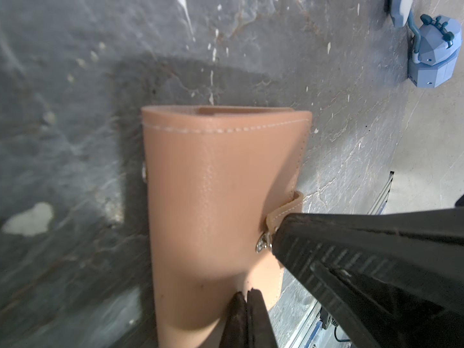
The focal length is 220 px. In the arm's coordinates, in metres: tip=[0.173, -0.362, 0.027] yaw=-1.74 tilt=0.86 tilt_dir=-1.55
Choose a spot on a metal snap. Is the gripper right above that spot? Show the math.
Metal snap: pixel (262, 245)
Spot straight below the gripper: (218, 286)
Gap right in the picture: about 0.007 m
Gap up in the picture: about 0.028 m
Picture right, in the arm's axes = (cos(yaw), sin(yaw)) = (cos(-1.74), sin(-1.74)) = (-0.168, -0.986)
Picture up, in the arm's axes = (-sin(yaw), cos(yaw)) = (0.986, -0.168)
Move = gap right * picture right + gap up * picture up = 0.007 * (-0.168, -0.986) + 0.028 * (0.986, -0.168) = (0.026, -0.012) m
Goal = tip + move = (0.173, -0.362) + (0.026, -0.012) = (0.199, -0.374) m
Distance to move = sqrt(0.026^2 + (-0.012)^2) = 0.029 m
Lined up (within 0.02 m)? 0.029 >= 0.02, so no
